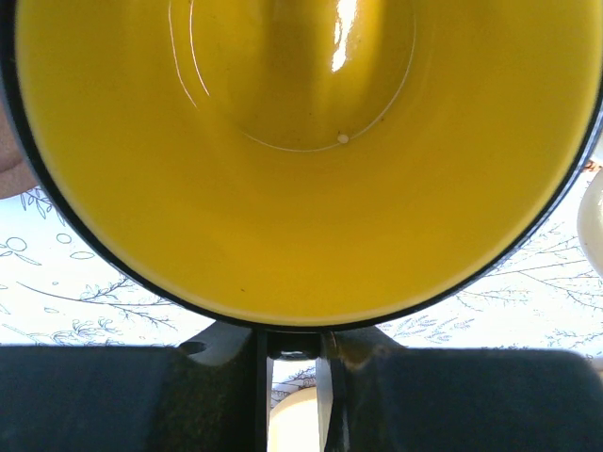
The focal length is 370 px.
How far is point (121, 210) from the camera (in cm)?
7.8
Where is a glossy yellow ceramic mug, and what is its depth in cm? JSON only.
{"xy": [302, 164], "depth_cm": 13.1}
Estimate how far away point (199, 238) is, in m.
0.09
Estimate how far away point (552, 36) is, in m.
0.07
